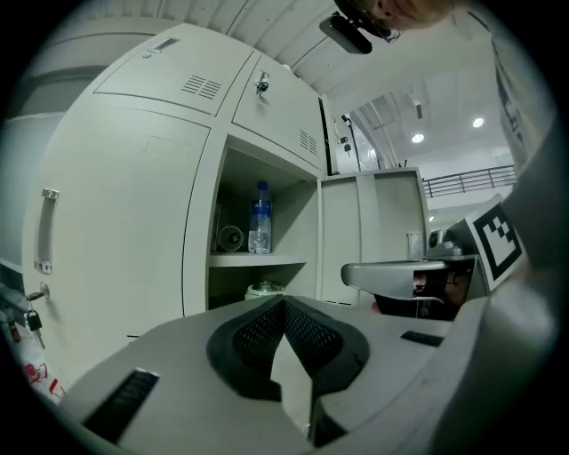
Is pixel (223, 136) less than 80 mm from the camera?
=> no
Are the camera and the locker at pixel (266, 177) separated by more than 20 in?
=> no
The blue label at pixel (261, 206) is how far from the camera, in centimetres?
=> About 39.3 cm.
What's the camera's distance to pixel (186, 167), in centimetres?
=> 15.1 cm from the camera.
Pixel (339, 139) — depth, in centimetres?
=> Around 38.7 cm.
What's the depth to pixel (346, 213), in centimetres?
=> 30.3 cm from the camera.
